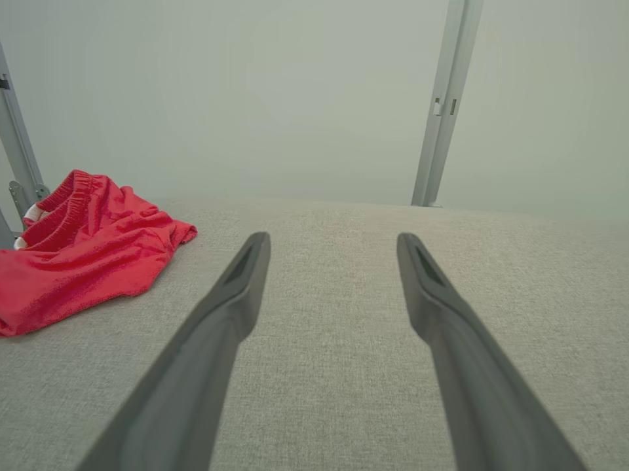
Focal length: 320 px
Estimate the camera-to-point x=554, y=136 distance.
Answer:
About 0.734 m from the camera.
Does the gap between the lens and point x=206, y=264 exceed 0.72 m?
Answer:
nope
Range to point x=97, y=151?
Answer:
Its depth is about 0.802 m.
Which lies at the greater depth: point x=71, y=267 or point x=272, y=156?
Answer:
Point x=272, y=156 is further away.
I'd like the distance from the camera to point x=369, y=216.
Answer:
That's 0.458 m.
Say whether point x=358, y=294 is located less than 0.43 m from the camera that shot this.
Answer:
yep
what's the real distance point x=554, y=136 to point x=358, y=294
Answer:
The distance is about 0.747 m.
